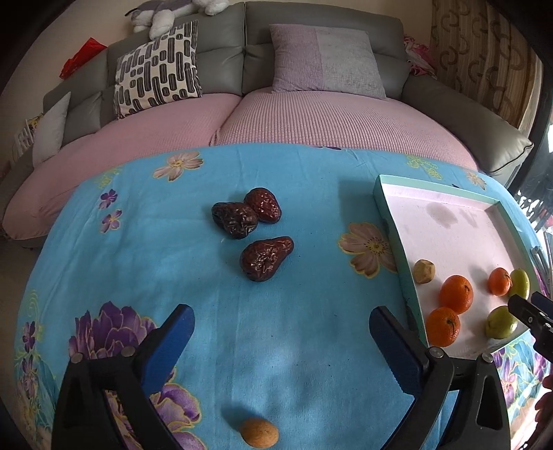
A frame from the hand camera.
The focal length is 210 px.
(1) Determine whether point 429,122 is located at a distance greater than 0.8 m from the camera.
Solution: no
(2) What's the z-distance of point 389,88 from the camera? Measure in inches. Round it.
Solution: I'd say 25 in.
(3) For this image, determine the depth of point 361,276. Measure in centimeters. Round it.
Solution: 19 cm, roughly.
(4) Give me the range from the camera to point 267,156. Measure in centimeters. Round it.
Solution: Roughly 30 cm.
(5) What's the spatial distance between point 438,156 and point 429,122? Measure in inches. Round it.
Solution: Close to 9 in.
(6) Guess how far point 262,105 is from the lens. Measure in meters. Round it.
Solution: I'd estimate 0.47 m.
